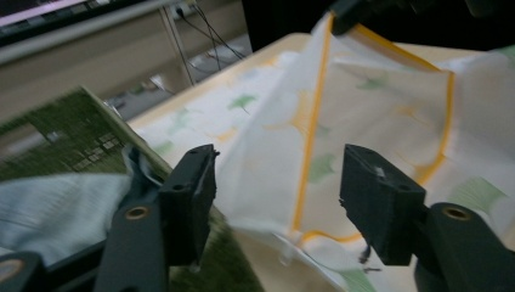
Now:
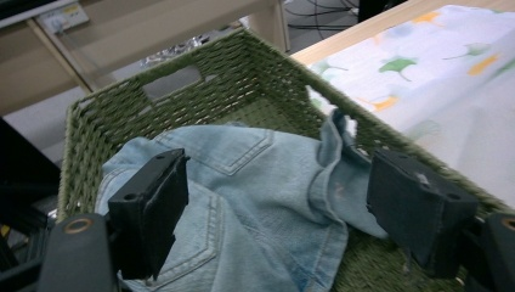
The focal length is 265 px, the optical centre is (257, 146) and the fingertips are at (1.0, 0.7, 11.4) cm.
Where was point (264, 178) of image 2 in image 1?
[74, 222]
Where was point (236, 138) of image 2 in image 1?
[46, 189]
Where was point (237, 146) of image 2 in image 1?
[46, 197]
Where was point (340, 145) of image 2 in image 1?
[132, 176]
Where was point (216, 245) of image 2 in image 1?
out of view
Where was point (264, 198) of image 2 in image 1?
[72, 243]
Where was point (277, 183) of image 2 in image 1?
[84, 224]
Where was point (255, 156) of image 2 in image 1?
[66, 202]
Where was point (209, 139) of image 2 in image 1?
[17, 195]
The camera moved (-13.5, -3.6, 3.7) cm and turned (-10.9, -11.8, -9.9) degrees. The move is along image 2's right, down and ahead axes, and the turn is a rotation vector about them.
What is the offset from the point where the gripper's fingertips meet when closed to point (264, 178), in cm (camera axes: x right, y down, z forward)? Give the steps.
In image 1: (74, 222)
Lens distortion: small
With the camera's turn undone = (74, 222) rotated by (10.9, 11.8, 9.9) degrees = (144, 141)
Disparity in x = 144 - 264 = -120 px
Pixels from centre = 144 - 257 = -113 px
Depth = (focal length × move right - pixels from centre × move ahead) / disparity = (265 × (-13.5) - (-113) × 3.7) / (-120) = (-3577.5 - (-418.1)) / (-120) = -3159.4 / (-120) = 26.3 cm
Right of the camera = (x - centre x) × depth / focal length = (264 - 257) × 26.3 / 265 = 0.7 cm
Down from the camera = (y - centre y) × depth / focal length = (178 - 146) × 26.3 / 265 = 3.2 cm
Offset = (right, down, depth) - fingertips = (0.7, 3.2, 26.3) - (1.0, 0.7, 11.4) = (-0.3, 2.5, 14.9) cm
Between the fingers? no
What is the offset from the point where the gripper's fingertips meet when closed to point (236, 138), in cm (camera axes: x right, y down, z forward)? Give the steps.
In image 1: (46, 189)
Lens distortion: small
With the camera's turn undone = (46, 189) rotated by (10.9, 11.8, 9.9) degrees = (124, 108)
Disparity in x = 124 - 236 = -112 px
Pixels from centre = 124 - 257 = -133 px
Depth = (focal length × move right - pixels from centre × move ahead) / disparity = (265 × (-13.5) - (-133) × 3.7) / (-112) = (-3577.5 - (-492.1)) / (-112) = -3085.4 / (-112) = 27.5 cm
Right of the camera = (x - centre x) × depth / focal length = (236 - 257) × 27.5 / 265 = -2.2 cm
Down from the camera = (y - centre y) × depth / focal length = (138 - 146) × 27.5 / 265 = -0.8 cm
Offset = (right, down, depth) - fingertips = (-2.2, -0.8, 27.5) - (1.0, 0.7, 11.4) = (-3.2, -1.5, 16.1) cm
Between the fingers? no
